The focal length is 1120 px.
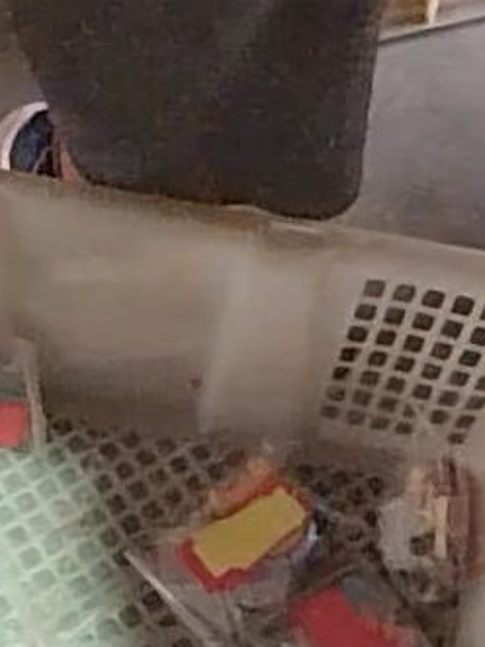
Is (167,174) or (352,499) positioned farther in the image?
(352,499)

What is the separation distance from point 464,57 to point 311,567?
16.15 inches

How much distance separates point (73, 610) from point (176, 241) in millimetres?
203

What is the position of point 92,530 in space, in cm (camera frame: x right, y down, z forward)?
(-8.1, 11.2, 60.4)

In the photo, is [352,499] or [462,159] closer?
[352,499]

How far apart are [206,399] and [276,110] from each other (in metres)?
0.210

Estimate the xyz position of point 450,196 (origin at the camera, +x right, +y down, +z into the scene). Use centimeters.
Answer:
(13.7, -8.5, 76.4)

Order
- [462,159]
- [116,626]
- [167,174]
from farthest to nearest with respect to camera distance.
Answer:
[462,159], [116,626], [167,174]

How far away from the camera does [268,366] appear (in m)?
0.597

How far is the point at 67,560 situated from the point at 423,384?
0.208 meters

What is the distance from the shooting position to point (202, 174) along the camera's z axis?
19.75 inches

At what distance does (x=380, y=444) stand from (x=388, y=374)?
2.14 inches

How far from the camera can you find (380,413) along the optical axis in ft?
2.038

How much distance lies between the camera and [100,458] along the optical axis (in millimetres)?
629

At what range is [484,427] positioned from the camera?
2.020 feet

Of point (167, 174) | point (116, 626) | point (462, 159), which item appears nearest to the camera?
point (167, 174)

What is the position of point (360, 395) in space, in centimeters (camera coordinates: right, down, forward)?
(6.2, 3.8, 61.3)

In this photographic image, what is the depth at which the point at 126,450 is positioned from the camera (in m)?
0.633

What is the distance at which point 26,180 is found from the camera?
0.516 meters

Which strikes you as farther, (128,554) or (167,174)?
(128,554)

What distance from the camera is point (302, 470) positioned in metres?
0.637

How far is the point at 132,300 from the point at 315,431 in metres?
0.143

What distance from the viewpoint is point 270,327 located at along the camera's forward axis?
569mm
